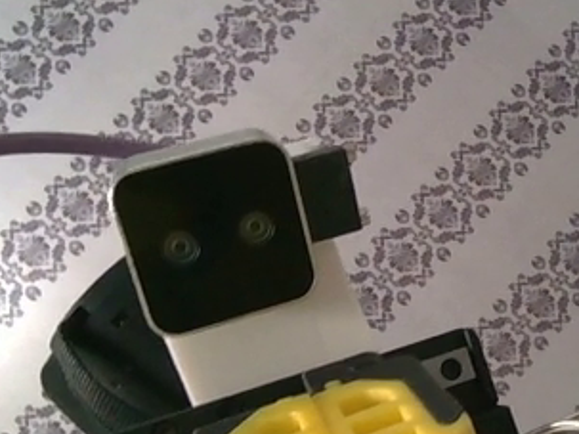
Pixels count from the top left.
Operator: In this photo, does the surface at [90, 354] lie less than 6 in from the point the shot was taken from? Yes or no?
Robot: no
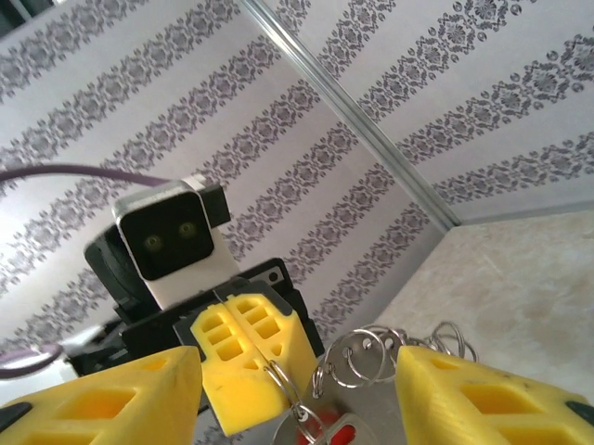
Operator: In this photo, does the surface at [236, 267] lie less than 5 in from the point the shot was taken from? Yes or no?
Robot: no
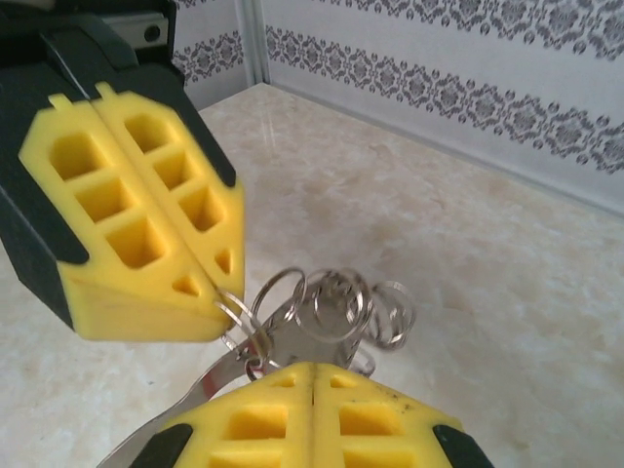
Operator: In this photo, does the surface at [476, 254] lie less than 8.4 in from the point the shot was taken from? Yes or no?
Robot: no
